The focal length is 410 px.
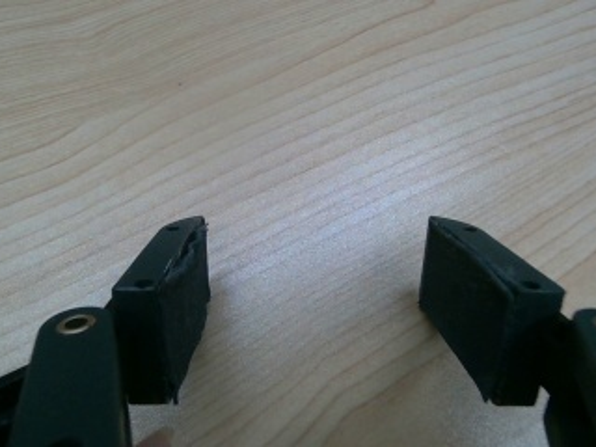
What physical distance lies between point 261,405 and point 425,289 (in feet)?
0.16

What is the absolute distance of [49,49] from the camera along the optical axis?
15.7 centimetres

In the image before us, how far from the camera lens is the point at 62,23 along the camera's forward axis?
16.6 cm

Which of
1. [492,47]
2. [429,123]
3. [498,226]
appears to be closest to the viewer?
[498,226]

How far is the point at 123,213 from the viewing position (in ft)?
0.39

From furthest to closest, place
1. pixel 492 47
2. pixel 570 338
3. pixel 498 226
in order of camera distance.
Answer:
pixel 492 47 → pixel 498 226 → pixel 570 338

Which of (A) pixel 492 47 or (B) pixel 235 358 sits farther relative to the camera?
(A) pixel 492 47

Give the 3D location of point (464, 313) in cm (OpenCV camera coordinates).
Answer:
(3.2, 1.7, 7.9)

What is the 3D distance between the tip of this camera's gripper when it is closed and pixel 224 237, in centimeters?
2.5

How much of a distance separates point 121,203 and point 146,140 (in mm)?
26

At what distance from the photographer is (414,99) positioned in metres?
0.15

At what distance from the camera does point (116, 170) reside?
127mm

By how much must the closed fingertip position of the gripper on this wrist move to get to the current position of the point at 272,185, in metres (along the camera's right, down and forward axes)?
(-0.011, -0.020, 0.013)

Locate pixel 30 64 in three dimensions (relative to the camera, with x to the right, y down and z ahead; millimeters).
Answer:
(-105, -63, 152)

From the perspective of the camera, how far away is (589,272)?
0.12 meters

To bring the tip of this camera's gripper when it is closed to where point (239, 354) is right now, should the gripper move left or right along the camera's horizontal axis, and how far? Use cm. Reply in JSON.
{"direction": "left", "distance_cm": 1.8}

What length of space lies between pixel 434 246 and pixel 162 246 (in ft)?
0.19

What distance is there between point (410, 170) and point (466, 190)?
0.059 feet

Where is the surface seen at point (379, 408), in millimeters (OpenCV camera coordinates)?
(19, 43, 95)

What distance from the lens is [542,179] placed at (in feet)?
0.43

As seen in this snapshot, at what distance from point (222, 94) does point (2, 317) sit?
0.10m

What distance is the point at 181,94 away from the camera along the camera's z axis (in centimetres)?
14.6

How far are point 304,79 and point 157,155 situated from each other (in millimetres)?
62

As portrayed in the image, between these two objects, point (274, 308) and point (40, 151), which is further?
point (40, 151)

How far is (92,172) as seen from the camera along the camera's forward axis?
0.13 m

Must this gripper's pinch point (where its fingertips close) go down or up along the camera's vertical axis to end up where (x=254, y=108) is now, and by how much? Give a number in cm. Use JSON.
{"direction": "up", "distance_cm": 4.8}

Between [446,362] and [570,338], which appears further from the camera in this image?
[446,362]
